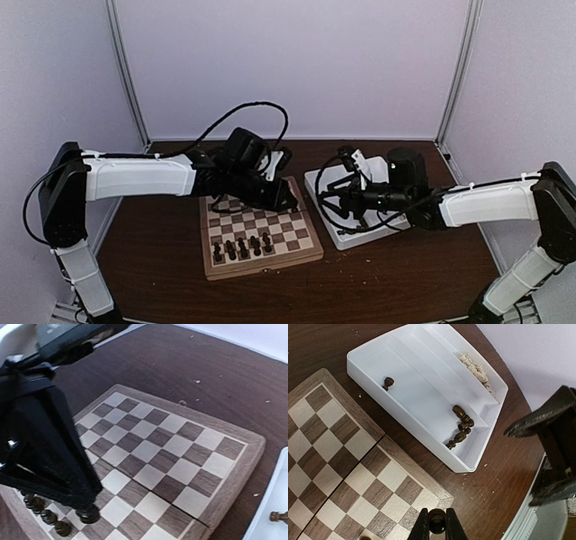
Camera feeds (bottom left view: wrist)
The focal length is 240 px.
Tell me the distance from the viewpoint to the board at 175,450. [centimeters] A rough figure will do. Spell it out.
Thirty-one centimetres.

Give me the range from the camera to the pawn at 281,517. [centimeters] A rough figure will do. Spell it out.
Twenty-three centimetres.

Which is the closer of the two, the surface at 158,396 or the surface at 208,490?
The surface at 208,490.

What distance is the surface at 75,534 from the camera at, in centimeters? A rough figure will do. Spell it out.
Twenty-five centimetres.

